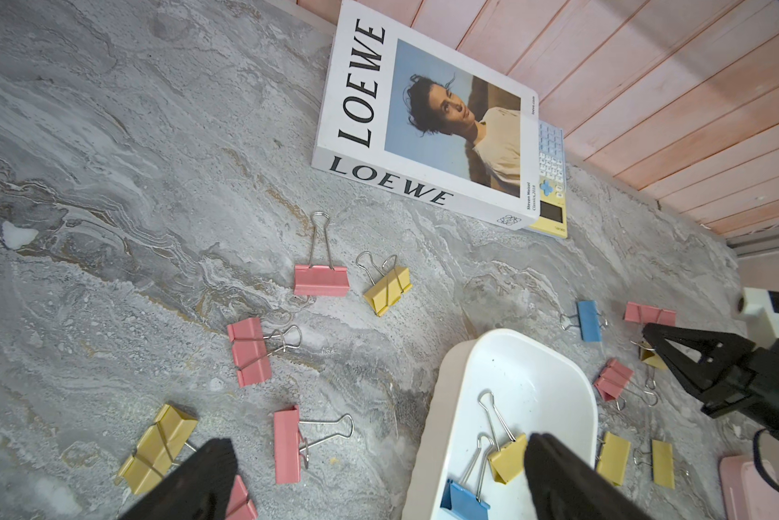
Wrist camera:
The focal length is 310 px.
Prompt: Along the approach direction, how far is the yellow clip @ (143,470) past the fingertips?
Response: approx. 7.3 cm

Prompt: Sideways and up-down adjustment to point the claw at the yellow clip @ (143,470)?
Response: left 16.6 cm, down 12.8 cm

Prompt: How far ahead along the tool axis is the shallow white plastic tray @ (539,384) from the TCP?
Response: approx. 18.9 cm

Prompt: Alignment to the blue binder clip @ (463,503), two components please: lateral and vertical.
Response: right 7.9 cm, down 22.9 cm

Prompt: How far in front of the tool tip does the blue binder clip @ (463,503) sit along the gripper's pointing direction, ignoring sideways offset?
Response: approx. 10.7 cm

